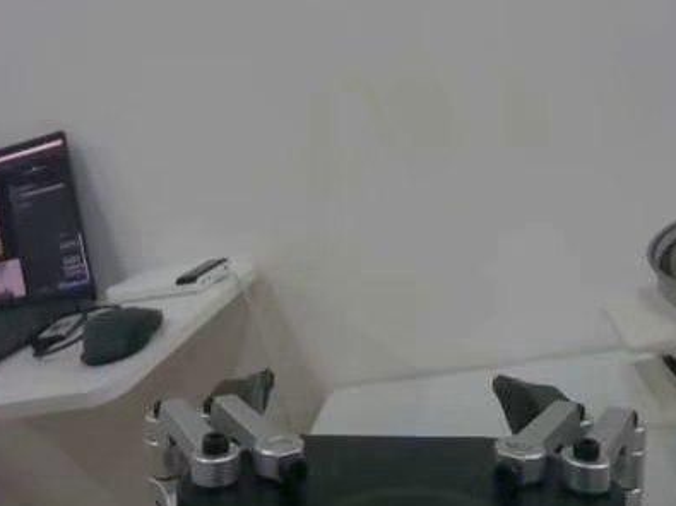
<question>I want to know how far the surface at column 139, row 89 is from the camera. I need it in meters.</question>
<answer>0.793 m</answer>
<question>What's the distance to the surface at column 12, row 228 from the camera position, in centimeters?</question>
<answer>86.3 cm</answer>
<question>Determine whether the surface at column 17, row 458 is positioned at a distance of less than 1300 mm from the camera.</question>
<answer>Yes</answer>
